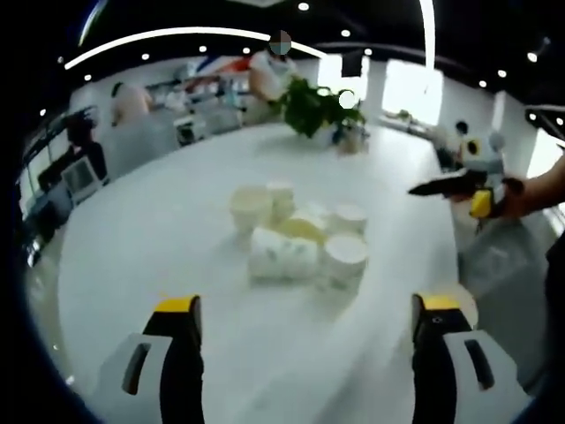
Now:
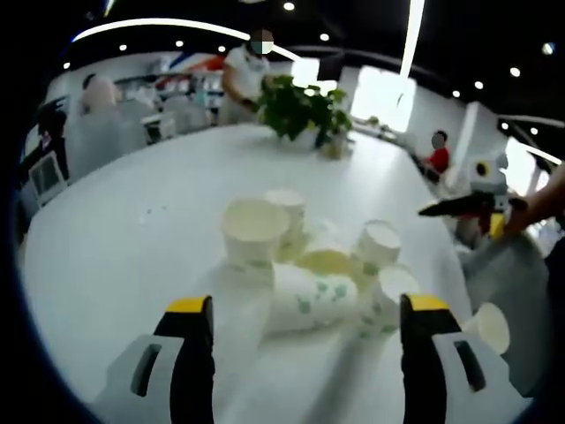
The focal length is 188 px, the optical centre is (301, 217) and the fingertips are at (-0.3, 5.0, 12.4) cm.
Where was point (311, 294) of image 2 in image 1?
[278, 248]
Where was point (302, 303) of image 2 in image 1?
[270, 252]
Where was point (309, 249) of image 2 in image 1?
[287, 220]
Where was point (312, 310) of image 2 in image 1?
[278, 258]
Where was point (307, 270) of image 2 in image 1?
[280, 233]
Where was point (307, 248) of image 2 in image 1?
[287, 219]
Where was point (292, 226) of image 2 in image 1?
[284, 205]
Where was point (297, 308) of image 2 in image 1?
[267, 256]
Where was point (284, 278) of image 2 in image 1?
[260, 237]
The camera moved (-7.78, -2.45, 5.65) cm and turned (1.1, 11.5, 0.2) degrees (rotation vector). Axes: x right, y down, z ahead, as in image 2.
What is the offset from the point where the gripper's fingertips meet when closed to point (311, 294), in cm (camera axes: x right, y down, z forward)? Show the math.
In image 1: (278, 248)
Lens distortion: small
Corrected for the turn = (278, 248) rotated by (-1.1, -11.5, -0.2) degrees = (238, 253)
Disparity in x = 238 - 311 = -73 px
Pixels from centre = 238 - 301 = -63 px
Depth = (focal length * move right - pixels from centre * move ahead) / disparity = (188 * (-7.78) - (-63) * 5.65) / (-73) = (-1462.64 - (-355.95)) / (-73) = -1106.69 / (-73) = 15.2 cm
Right of the camera ~ 0.8 cm
Down from the camera ~ 6.6 cm
Offset = (right, down, depth) - fingertips = (0.8, 6.6, 15.2) - (-0.3, 5.0, 12.4) = (1.1, 1.6, 2.8) cm
Between the fingers? no
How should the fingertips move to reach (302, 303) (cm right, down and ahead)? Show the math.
In image 1: (270, 252)
Lens distortion: small
Corrected for the turn = (270, 252) rotated by (-1.1, -11.5, -0.2) degrees = (229, 258)
Disparity in x = 229 - 302 = -73 px
Pixels from centre = 229 - 301 = -72 px
Depth = (focal length * move right - pixels from centre * move ahead) / disparity = (188 * (-7.78) - (-72) * 5.65) / (-73) = (-1462.64 - (-406.8)) / (-73) = -1055.84 / (-73) = 14.5 cm
Right of the camera ~ 0.0 cm
Down from the camera ~ 7.1 cm
Offset = (right, down, depth) - fingertips = (0.0, 7.1, 14.5) - (-0.3, 5.0, 12.4) = (0.3, 2.1, 2.1) cm
Between the fingers? no
